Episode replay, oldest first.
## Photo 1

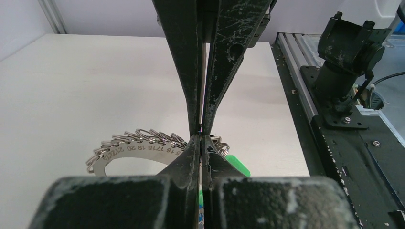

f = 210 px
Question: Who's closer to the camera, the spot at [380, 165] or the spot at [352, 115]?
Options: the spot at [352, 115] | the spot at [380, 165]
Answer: the spot at [380, 165]

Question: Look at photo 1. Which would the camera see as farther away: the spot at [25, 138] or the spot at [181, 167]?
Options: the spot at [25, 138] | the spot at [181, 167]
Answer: the spot at [25, 138]

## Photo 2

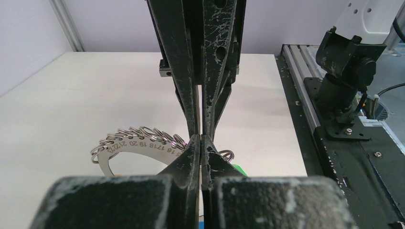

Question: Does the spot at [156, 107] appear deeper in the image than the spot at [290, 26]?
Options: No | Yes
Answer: No

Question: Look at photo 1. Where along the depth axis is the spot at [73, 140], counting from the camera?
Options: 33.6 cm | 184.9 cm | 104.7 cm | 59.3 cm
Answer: 33.6 cm

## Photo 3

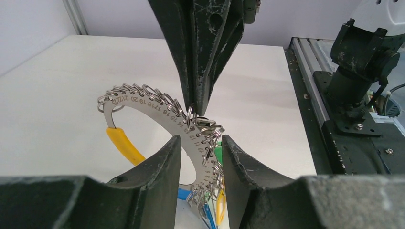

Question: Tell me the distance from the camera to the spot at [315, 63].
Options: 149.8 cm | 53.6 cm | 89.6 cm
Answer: 53.6 cm

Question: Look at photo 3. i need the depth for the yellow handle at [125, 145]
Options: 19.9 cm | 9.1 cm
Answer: 19.9 cm

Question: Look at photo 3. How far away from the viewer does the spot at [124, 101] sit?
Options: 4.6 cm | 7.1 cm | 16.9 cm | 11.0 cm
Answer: 16.9 cm

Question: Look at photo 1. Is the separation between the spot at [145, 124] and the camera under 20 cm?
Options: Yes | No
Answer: No

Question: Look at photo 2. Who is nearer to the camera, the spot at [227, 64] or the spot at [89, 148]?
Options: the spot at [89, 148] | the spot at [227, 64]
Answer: the spot at [227, 64]

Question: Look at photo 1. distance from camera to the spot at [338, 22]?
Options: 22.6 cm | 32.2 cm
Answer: 32.2 cm

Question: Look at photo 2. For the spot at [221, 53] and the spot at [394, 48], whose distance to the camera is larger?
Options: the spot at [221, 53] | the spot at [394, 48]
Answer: the spot at [394, 48]

